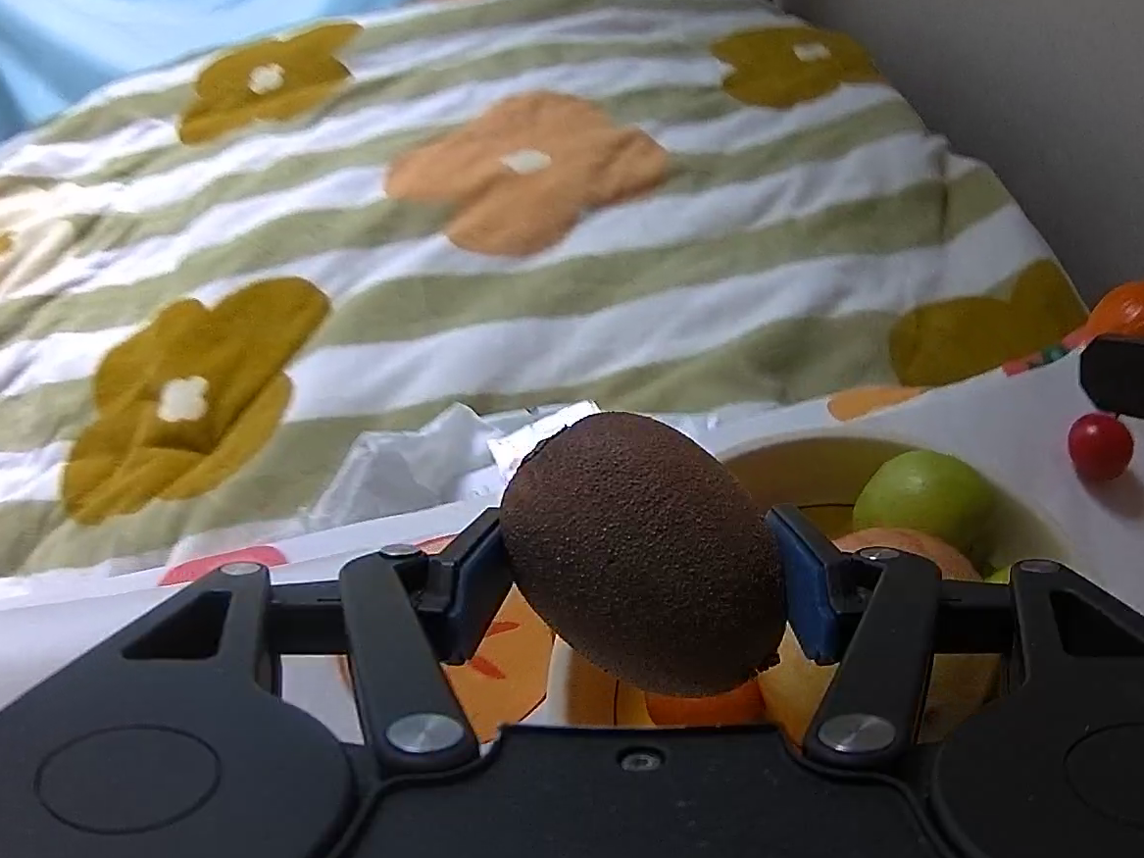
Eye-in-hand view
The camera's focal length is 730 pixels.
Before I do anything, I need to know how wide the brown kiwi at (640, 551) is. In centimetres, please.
5.7 centimetres.

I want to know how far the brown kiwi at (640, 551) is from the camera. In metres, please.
0.120 metres.

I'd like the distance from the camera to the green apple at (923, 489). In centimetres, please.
23.1 centimetres.

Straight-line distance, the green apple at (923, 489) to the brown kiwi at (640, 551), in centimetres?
14.7 centimetres.

